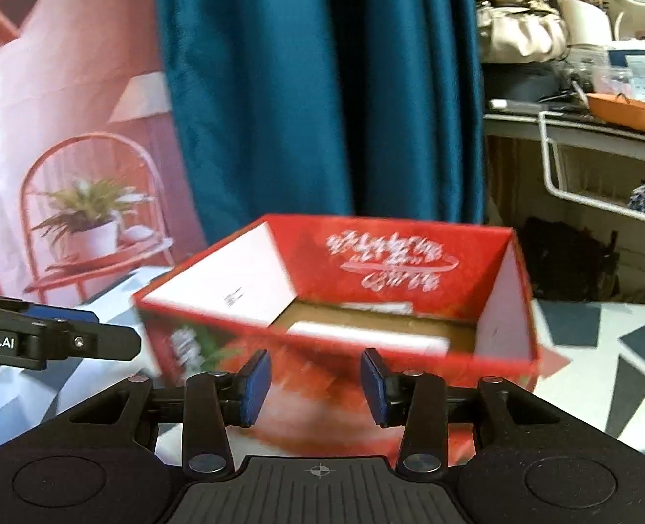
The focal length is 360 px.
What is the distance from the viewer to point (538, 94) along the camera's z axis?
50.8 cm

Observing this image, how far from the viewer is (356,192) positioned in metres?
0.51

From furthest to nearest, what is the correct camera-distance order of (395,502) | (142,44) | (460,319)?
(142,44)
(460,319)
(395,502)

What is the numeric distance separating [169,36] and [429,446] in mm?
535

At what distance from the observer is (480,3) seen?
44.7 cm

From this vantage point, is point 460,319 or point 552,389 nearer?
point 552,389

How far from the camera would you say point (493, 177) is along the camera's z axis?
82.8 cm

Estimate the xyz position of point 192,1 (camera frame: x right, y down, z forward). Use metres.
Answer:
(-0.170, -0.350, 0.375)

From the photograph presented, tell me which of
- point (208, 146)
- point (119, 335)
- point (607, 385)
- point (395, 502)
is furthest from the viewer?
point (208, 146)

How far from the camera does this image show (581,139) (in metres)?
0.40

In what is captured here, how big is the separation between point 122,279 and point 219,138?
0.36 m

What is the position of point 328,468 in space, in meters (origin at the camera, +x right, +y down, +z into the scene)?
(0.001, 0.035, 0.055)

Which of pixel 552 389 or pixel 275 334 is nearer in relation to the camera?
pixel 275 334

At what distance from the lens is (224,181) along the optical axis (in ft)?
1.75

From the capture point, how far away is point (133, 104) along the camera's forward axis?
826mm

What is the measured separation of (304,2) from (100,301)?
573 millimetres

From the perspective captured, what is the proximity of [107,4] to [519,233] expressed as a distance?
1.25 meters

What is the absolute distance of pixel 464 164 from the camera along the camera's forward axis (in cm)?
49.4

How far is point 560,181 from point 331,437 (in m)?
0.46

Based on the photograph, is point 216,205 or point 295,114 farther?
point 216,205

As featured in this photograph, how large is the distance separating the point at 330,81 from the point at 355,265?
9.07 inches

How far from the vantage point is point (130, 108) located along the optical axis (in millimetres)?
826

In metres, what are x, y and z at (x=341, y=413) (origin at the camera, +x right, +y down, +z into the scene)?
(0.013, 0.098, 0.224)
